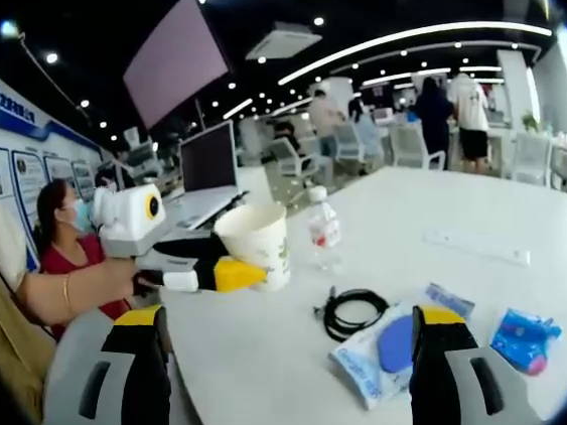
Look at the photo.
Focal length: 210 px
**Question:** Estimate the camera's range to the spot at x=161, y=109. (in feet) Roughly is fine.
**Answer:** 2 feet.

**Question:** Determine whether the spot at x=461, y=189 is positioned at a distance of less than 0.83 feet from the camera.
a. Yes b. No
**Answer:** b

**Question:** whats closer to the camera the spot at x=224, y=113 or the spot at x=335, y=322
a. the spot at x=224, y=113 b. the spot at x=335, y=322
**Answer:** b

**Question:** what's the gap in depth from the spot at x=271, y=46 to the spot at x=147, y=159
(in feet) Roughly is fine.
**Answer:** 4 feet.

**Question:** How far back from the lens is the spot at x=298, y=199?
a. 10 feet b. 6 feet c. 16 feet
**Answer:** a

